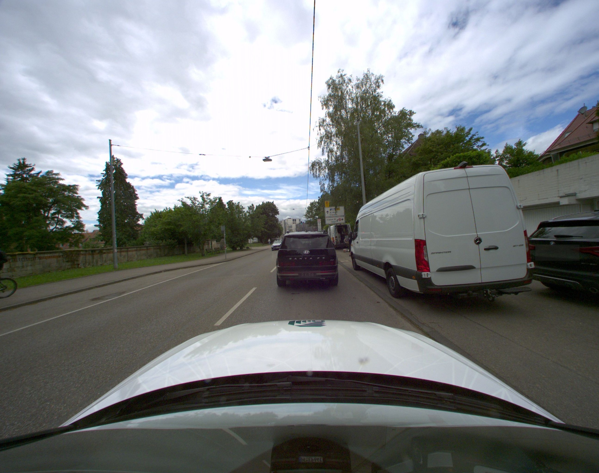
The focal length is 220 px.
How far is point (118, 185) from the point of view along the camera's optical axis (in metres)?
44.4

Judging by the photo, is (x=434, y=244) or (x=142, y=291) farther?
(x=142, y=291)

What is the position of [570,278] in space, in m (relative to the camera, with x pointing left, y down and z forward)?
(-4.62, 0.74, 3.89)

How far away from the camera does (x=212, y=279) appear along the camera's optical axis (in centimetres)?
909

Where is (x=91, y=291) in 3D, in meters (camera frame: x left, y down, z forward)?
(8.12, 2.13, 8.58)

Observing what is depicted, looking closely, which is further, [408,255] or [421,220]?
[408,255]

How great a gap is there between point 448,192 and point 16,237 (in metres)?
52.6

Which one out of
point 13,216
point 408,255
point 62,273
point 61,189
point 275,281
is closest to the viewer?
point 408,255

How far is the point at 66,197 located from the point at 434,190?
55.5 metres

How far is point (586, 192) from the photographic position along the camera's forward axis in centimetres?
734

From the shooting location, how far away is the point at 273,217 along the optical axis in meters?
60.2

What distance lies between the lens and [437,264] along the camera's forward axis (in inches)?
155

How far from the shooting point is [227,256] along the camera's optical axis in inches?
884

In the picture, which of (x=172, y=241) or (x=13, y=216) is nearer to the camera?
(x=172, y=241)

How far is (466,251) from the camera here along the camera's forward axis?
3.89 metres

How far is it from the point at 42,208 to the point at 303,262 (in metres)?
57.5

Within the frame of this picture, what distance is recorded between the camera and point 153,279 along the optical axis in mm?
10778

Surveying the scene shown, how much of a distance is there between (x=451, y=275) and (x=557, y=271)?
204 centimetres

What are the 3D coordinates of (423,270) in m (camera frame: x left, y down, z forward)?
(-2.12, 0.61, 3.97)

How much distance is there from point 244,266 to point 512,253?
37.5 feet

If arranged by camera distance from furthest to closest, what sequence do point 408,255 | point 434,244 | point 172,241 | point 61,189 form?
point 61,189, point 172,241, point 408,255, point 434,244

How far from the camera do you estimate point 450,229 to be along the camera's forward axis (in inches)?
155

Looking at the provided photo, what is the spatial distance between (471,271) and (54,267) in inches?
807
